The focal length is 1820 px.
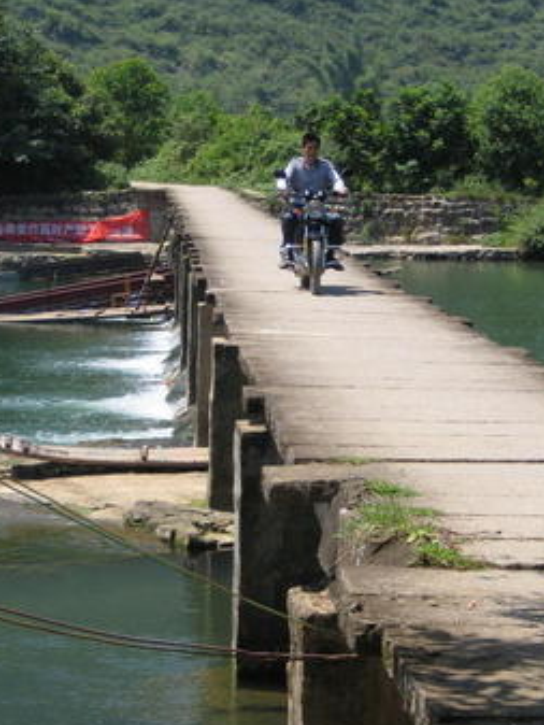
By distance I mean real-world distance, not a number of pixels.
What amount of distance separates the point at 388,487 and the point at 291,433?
5.53ft

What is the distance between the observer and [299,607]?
6.90 m

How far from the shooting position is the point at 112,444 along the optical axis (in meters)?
19.5

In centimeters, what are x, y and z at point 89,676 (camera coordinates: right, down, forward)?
(-119, 205, 1186)

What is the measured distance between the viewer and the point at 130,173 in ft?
195

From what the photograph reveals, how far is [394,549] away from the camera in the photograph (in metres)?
7.12

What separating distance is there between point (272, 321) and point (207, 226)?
15.1 meters

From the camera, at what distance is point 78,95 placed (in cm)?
5536

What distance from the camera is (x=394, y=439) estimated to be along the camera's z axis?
382 inches

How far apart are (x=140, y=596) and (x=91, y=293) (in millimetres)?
22988

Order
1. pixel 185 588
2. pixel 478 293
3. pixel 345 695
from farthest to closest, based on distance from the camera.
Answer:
pixel 478 293, pixel 185 588, pixel 345 695

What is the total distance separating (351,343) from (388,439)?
4.76 metres

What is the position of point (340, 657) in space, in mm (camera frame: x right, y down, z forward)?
(259, 1107, 6817)

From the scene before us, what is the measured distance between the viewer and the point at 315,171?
17993 mm

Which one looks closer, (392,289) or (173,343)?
(392,289)

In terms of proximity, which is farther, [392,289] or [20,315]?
[20,315]

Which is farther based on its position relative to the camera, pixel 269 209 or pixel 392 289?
pixel 269 209

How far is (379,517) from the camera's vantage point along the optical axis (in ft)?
24.4

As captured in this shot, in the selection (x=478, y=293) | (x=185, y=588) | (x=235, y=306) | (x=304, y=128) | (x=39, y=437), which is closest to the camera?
(x=185, y=588)

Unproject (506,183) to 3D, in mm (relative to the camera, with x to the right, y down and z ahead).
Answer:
(6825, -5192, 53261)

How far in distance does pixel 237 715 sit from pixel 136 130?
174 ft

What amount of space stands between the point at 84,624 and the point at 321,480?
5095 millimetres

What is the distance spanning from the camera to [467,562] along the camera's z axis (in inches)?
273
